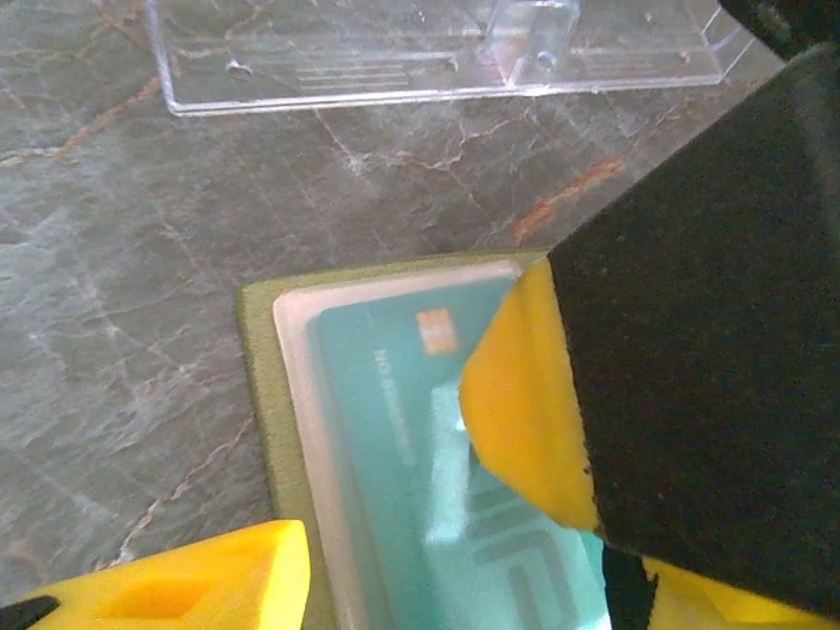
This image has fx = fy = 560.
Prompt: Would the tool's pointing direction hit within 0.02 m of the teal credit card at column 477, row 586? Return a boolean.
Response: false

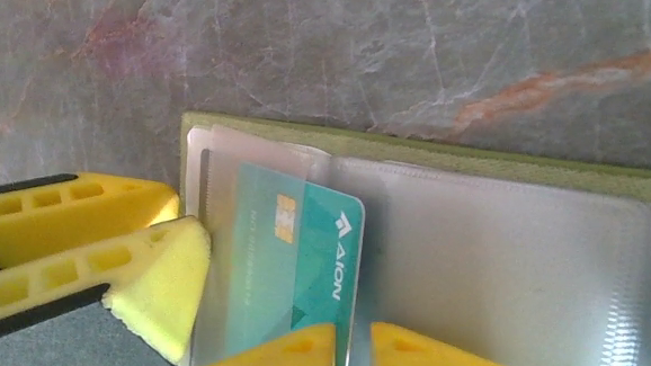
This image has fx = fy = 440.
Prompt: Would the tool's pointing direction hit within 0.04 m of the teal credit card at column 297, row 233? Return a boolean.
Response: true

